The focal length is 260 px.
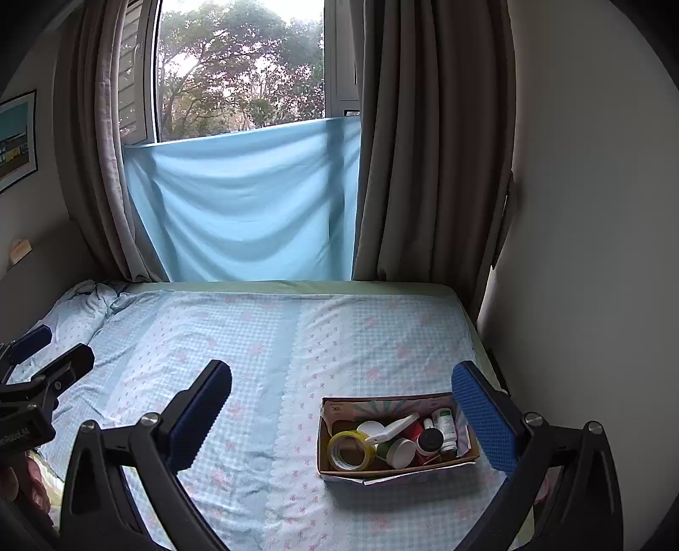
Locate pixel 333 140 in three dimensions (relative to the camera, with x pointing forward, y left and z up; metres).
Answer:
(0.923, 0.022, 0.599)

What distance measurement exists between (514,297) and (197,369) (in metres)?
1.086

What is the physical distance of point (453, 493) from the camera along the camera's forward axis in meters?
0.388

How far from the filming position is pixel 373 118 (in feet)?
2.298

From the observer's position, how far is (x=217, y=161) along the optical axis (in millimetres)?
963

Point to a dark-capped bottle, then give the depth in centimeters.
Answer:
(430, 441), 44.2 centimeters

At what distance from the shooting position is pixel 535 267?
0.655 metres

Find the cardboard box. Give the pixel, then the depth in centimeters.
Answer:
(397, 466), 42.9 centimeters

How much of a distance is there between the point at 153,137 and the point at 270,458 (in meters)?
1.421

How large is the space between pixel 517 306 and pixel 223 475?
1017 millimetres

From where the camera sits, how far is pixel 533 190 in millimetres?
620

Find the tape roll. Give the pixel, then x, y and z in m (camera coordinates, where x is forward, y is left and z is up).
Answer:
[352,451], at (0.505, -0.029, -0.364)

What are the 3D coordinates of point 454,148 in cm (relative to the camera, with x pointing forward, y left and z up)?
(72.9, -39.4, 48.4)

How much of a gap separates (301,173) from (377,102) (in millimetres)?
454

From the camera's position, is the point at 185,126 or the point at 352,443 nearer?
the point at 352,443

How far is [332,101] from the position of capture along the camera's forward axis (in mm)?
835

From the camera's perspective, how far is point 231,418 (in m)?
0.570

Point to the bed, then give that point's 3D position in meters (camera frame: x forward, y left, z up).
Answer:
(254,339), at (0.794, 0.270, -0.158)

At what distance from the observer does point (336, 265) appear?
126.4 cm

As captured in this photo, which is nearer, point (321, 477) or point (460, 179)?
point (321, 477)

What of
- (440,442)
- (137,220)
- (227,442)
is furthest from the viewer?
(137,220)
